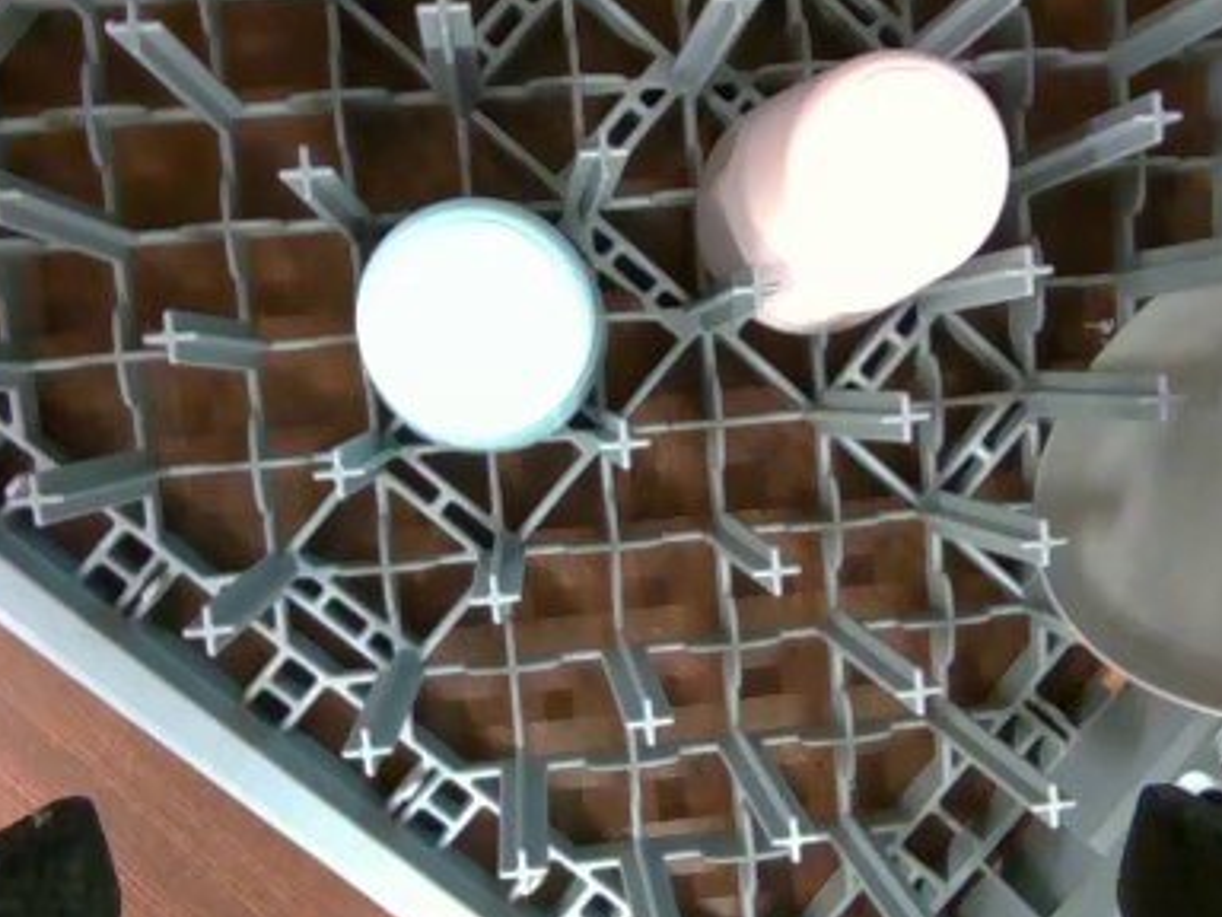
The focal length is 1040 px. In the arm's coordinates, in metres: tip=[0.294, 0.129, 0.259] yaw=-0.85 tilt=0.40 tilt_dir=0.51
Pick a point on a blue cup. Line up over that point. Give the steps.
Blue cup: pixel (478, 323)
Spot straight below the gripper: (553, 529)
Offset right in the image ≈ -0.021 m
Offset up in the image ≈ 0.061 m
Image right, in the arm's axes = (cos(yaw), sin(yaw)) = (cos(-0.85), sin(-0.85)) = (0.660, -0.751)
Image up, in the arm's axes = (-sin(yaw), cos(yaw)) = (0.751, 0.660)
Move = offset right × image right + offset up × image up = -0.021 × (0.660, -0.751) + 0.061 × (0.751, 0.660) = (0.032, 0.056) m
Goal = tip + move = (0.294, 0.129) + (0.032, 0.056) = (0.326, 0.185) m
Distance to move = √(0.032² + 0.056²) = 0.064 m
Lined up before the move (within 0.02 m)? 0.064 ≥ 0.02, so no
